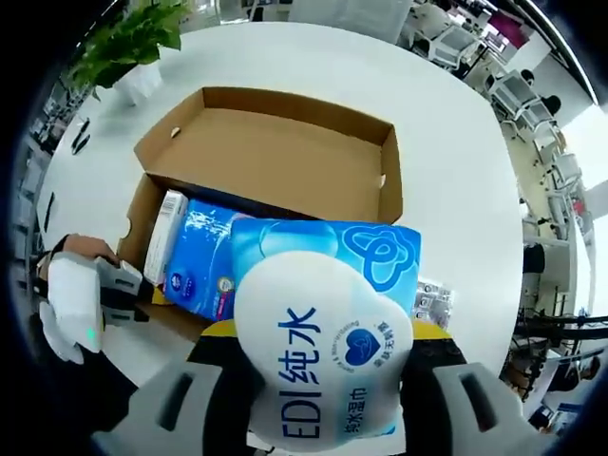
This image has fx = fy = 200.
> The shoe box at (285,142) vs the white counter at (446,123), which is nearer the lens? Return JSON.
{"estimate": "shoe box"}
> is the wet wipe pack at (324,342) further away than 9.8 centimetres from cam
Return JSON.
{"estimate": false}
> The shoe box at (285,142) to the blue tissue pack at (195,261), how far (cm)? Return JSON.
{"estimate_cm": 17.5}
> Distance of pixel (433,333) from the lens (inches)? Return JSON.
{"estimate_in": 2.9}
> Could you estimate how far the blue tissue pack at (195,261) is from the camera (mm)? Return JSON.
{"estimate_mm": 193}
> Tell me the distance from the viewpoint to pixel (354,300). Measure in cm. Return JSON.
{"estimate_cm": 6.8}
